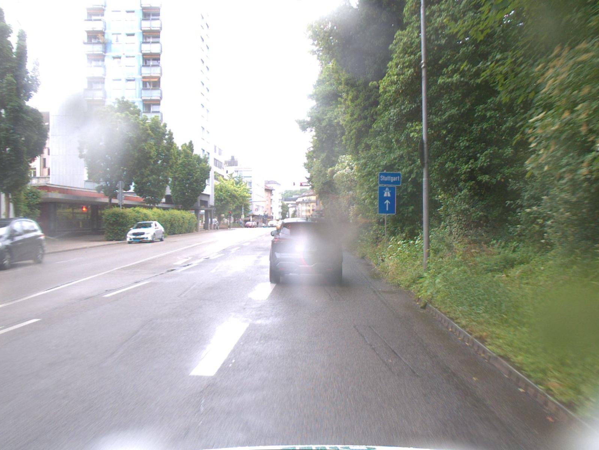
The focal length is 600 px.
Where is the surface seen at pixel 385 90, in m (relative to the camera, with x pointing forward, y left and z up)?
(14.56, -2.08, 3.08)

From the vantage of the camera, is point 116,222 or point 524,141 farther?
point 116,222

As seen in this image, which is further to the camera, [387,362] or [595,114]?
[595,114]

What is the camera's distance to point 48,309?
402 inches

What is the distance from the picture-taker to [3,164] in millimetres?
26286

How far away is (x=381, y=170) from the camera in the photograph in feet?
72.2

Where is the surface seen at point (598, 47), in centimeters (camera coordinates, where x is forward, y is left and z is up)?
(750, -370, 209)

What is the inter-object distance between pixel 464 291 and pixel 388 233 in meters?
13.4

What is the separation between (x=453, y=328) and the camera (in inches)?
357

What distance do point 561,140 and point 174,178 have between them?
215ft

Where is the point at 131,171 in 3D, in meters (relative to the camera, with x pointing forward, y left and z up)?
(46.78, 13.05, 3.94)

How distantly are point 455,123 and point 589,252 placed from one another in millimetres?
5059

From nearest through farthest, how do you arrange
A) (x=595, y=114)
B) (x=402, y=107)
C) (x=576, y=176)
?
(x=595, y=114), (x=576, y=176), (x=402, y=107)

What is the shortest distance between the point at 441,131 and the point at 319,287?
4.38 metres

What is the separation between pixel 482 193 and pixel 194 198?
60589mm

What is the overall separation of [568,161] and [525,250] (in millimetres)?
4450

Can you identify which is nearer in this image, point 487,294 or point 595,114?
point 595,114

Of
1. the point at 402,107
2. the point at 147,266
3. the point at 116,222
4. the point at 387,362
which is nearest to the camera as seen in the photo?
the point at 387,362

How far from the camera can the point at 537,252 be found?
11.6m

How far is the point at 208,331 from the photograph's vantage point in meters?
8.38

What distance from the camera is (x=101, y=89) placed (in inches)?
2997

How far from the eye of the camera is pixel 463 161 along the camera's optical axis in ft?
43.5

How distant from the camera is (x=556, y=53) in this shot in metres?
7.73
